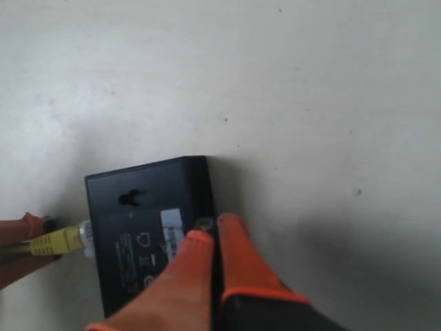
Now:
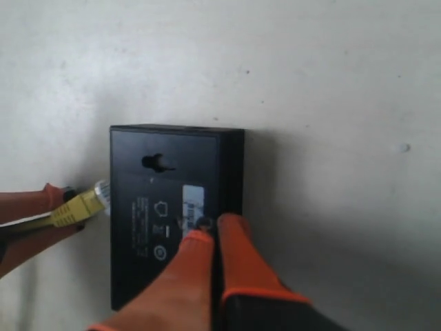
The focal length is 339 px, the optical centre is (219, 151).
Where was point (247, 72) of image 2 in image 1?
[225, 119]
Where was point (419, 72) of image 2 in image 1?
[367, 130]
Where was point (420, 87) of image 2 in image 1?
[368, 142]
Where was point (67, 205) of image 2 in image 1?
[48, 237]
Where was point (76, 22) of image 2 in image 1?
[68, 63]
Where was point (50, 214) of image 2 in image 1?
[29, 242]
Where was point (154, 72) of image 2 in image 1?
[139, 114]
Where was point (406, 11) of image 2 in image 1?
[356, 80]
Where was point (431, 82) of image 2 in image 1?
[376, 138]
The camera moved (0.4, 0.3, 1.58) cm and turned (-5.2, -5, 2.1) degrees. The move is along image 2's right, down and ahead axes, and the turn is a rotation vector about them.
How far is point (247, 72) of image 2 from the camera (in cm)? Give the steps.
Same point in image 1: (225, 119)
Lens distortion: small
Corrected for the turn = (225, 119) rotated by (5.2, 5, -2.1) degrees = (253, 87)
Shift in y = 87 - 72 = 15 px
Pixels from centre = 87 - 151 = -64 px
Depth = (focal length · move down - pixels from centre · move ahead) / shift = (339 · 0.3 - (-64) · 1.58) / 15 = (101.7 - (-101.12)) / 15 = 202.82 / 15 = 13.5 cm
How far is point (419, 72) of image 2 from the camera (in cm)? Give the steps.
Same point in image 1: (367, 130)
Lens distortion: small
Corrected for the turn = (367, 130) rotated by (5.2, 5, -2.1) degrees = (404, 91)
Shift in y = 91 - 72 = 19 px
Pixels from centre = 91 - 151 = -60 px
Depth = (focal length · move down - pixels from centre · move ahead) / shift = (339 · 0.3 - (-60) · 1.58) / 19 = (101.7 - (-94.8)) / 19 = 196.5 / 19 = 10.3 cm
